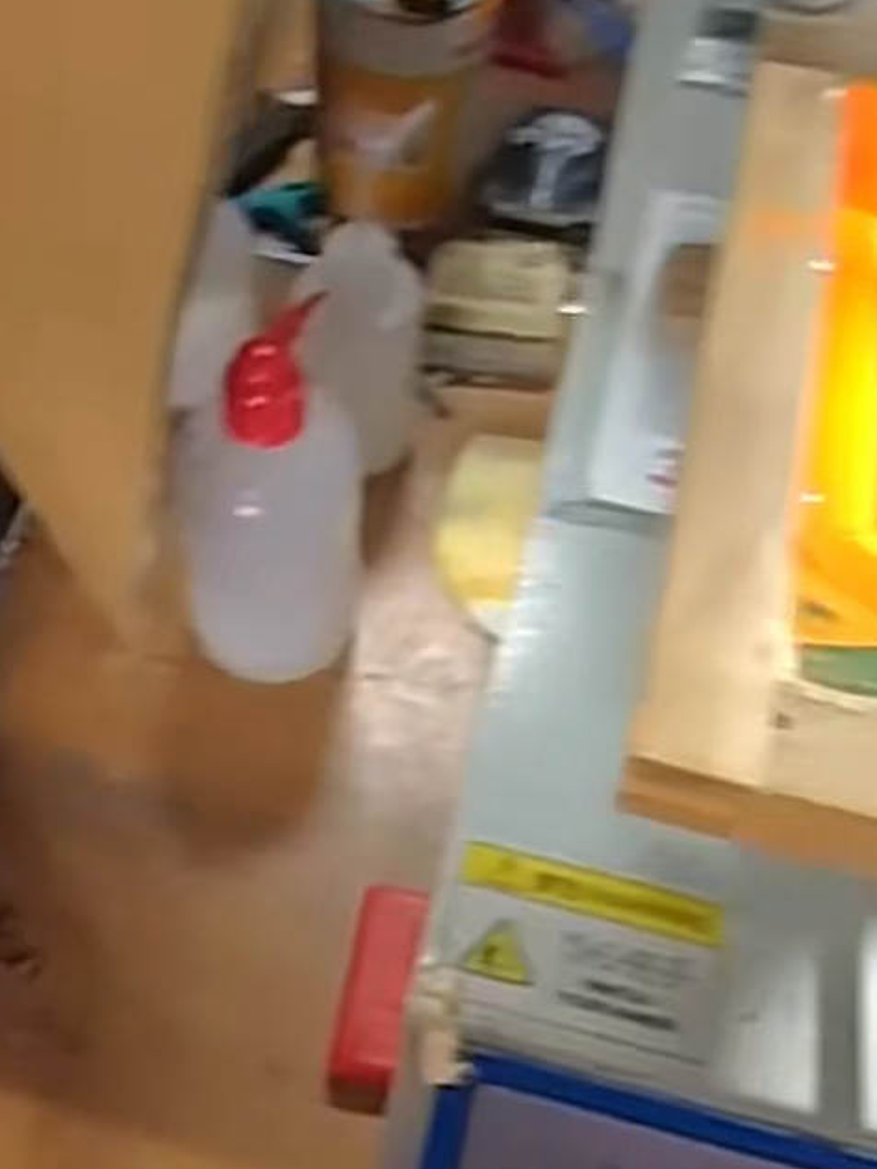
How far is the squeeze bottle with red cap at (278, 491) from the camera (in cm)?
61.1
